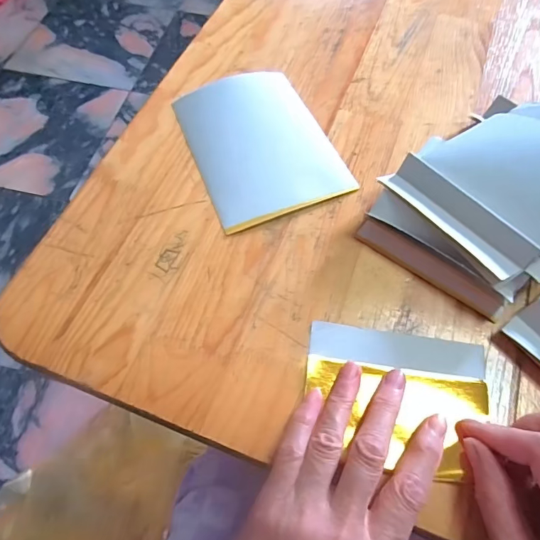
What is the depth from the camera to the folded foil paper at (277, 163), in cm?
36.9
